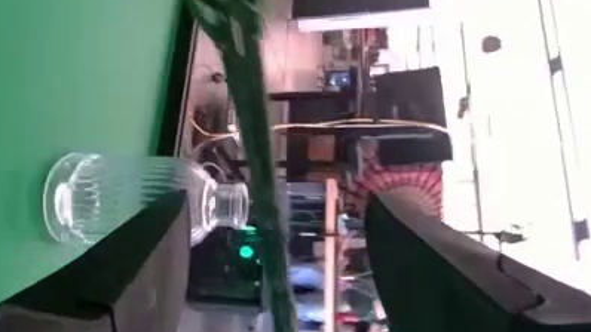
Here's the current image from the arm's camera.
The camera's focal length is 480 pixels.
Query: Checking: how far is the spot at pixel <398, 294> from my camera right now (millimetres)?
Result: 91 millimetres
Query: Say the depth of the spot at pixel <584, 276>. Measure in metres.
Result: 3.369 metres
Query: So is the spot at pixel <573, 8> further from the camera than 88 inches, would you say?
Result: yes
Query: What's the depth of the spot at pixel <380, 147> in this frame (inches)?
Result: 113.0 inches
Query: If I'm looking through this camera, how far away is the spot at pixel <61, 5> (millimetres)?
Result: 305 millimetres
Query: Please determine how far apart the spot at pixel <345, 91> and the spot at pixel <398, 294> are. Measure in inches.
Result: 124.8 inches
